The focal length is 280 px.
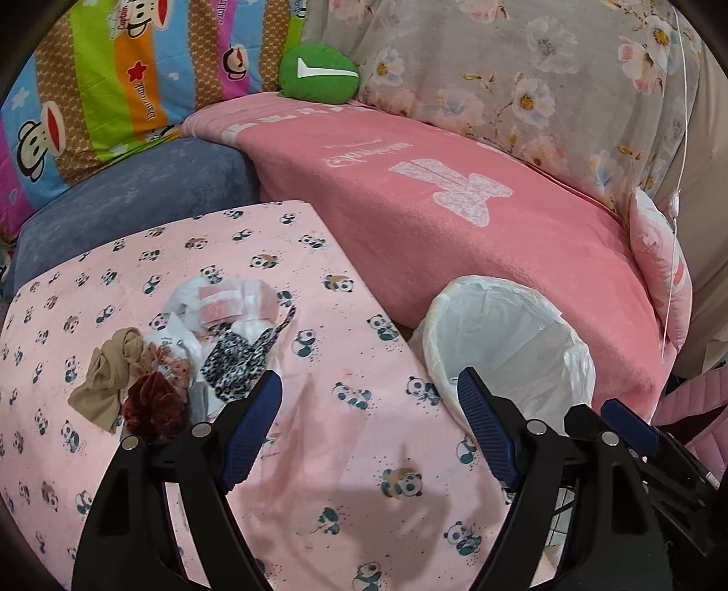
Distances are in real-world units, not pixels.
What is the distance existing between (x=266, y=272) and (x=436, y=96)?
94.5 centimetres

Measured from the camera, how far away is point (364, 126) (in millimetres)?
710

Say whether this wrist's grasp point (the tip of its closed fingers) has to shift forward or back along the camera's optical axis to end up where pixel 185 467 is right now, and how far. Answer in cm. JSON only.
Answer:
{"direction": "back", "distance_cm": 7.8}

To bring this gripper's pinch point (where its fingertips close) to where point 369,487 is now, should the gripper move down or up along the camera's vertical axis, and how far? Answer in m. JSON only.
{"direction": "down", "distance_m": 0.114}

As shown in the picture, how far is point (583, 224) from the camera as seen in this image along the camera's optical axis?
21.32 inches

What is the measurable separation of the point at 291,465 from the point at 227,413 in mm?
141

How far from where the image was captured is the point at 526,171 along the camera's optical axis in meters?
0.721

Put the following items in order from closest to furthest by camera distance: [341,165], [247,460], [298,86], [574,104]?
[247,460], [341,165], [574,104], [298,86]

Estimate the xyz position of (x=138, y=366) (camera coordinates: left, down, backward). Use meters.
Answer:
(0.205, 0.060, -0.179)

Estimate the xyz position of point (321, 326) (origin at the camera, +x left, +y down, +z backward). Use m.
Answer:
(0.050, 0.029, -0.284)

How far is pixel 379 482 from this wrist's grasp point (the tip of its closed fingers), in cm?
12.6

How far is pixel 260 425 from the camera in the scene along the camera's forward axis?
88 mm

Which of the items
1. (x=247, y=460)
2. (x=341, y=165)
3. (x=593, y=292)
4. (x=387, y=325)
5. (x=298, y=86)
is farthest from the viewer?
(x=298, y=86)

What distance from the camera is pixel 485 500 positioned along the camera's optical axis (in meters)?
0.181

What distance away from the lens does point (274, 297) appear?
0.908 ft

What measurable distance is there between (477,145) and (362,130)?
407 mm

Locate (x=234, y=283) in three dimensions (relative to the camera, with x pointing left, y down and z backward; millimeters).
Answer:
(123, -13, -232)

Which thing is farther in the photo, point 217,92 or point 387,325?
point 217,92

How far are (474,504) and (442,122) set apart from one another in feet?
3.644

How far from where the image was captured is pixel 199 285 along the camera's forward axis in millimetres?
237

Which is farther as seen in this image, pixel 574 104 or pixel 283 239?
pixel 574 104

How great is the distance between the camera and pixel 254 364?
0.625 feet

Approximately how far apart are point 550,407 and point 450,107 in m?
0.992

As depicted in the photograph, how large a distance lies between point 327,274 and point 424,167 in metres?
0.358

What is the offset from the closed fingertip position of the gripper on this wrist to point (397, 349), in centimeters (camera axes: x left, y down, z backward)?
(-2.8, 1.8, -14.9)

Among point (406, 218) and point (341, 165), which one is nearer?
point (406, 218)

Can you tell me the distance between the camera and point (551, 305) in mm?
348
